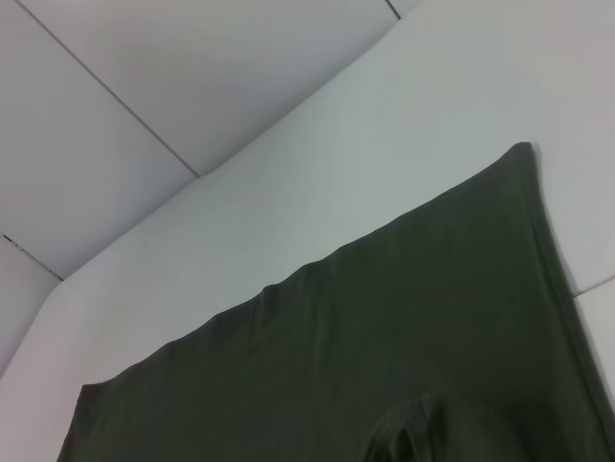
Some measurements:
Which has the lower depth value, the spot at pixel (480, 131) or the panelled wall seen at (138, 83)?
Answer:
spot at pixel (480, 131)
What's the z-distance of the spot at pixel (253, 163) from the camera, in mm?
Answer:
832
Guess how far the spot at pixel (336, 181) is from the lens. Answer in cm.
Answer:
60.7
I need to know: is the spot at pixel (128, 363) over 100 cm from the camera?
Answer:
no
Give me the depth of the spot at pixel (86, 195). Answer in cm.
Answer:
102.1
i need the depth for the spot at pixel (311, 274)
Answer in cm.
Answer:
51.4
